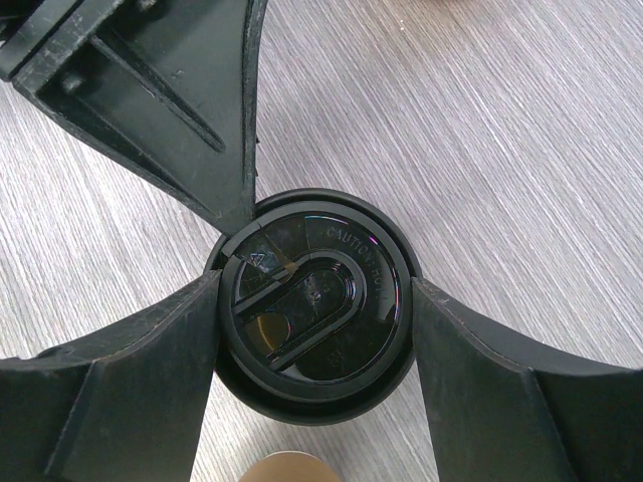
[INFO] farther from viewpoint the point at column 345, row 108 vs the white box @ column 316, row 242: Not found
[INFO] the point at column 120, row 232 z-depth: 0.246 m
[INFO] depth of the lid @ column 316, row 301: 0.140 m
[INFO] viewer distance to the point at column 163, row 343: 0.093 m
